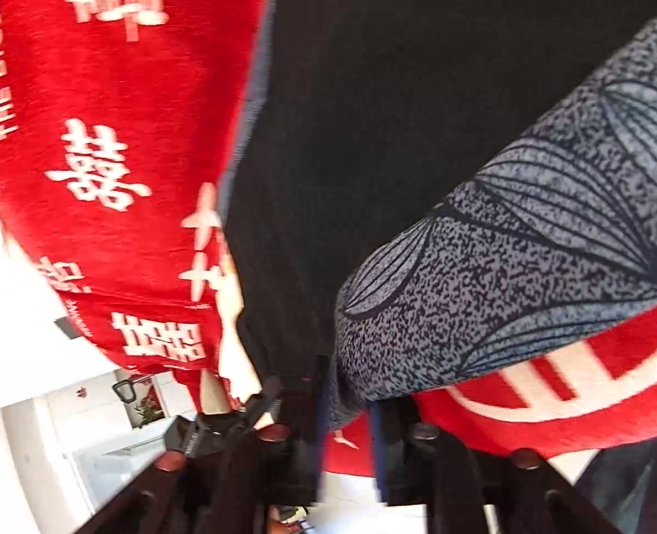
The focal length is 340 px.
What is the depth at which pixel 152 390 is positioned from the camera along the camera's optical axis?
99.41 inches

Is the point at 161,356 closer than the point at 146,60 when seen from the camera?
No

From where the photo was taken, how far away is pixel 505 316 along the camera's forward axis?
59mm

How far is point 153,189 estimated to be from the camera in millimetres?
506

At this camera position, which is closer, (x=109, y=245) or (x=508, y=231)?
(x=508, y=231)

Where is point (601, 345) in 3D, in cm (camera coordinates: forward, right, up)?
(7.6, 8.1, -2.3)

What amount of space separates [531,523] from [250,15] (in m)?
0.457

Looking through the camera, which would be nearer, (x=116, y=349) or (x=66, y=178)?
(x=66, y=178)

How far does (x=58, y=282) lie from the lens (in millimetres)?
699

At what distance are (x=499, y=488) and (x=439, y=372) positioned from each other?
1.28 inches

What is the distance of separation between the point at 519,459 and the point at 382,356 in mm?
45

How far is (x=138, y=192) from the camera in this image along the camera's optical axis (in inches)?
19.81

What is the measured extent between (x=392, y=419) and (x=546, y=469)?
44 millimetres

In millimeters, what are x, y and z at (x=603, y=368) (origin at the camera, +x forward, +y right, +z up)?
(76, 84, -31)

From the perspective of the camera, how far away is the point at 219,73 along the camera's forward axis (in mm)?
370

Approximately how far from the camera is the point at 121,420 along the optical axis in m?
2.412

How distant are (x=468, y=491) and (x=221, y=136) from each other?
1.657 ft

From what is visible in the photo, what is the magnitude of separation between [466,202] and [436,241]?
0.012 meters

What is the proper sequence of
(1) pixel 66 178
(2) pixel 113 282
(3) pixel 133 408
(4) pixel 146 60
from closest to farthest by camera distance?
(4) pixel 146 60 → (1) pixel 66 178 → (2) pixel 113 282 → (3) pixel 133 408

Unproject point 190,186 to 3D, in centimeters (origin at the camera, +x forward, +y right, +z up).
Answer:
(52.4, -23.0, 13.5)

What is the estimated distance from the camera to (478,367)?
0.221ft

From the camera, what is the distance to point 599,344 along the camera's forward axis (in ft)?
0.248

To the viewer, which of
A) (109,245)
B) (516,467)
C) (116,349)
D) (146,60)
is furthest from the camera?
(116,349)
